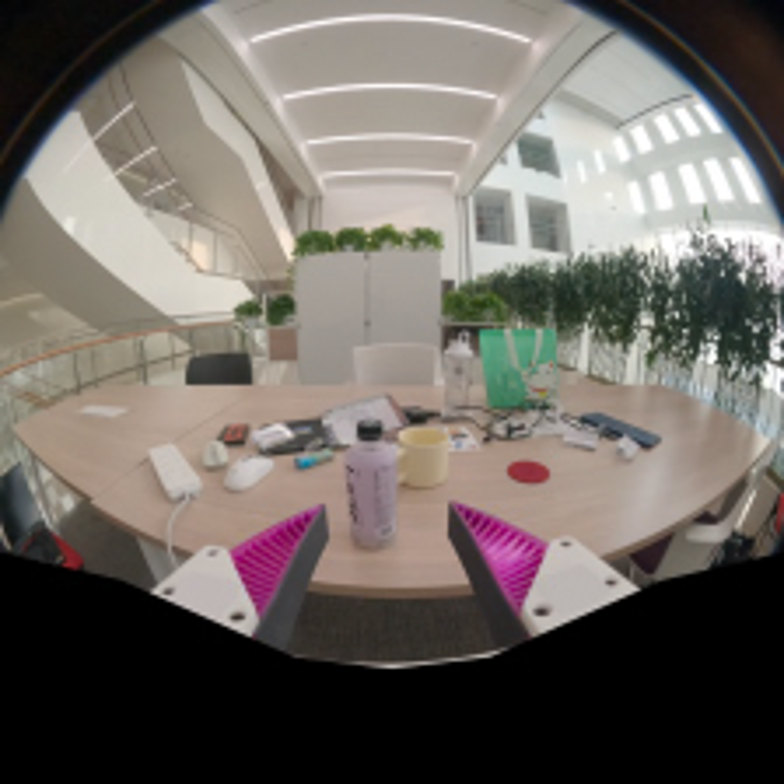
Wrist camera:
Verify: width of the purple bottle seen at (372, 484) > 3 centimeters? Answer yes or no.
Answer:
yes
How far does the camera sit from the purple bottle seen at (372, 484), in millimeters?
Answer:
339 millimeters
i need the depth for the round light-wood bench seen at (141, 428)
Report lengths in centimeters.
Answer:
73.9 centimeters
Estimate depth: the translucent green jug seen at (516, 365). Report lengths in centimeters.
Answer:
91.9 centimeters
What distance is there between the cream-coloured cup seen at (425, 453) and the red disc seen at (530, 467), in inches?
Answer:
9.4 inches
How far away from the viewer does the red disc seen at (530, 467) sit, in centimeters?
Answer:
57.0 centimeters
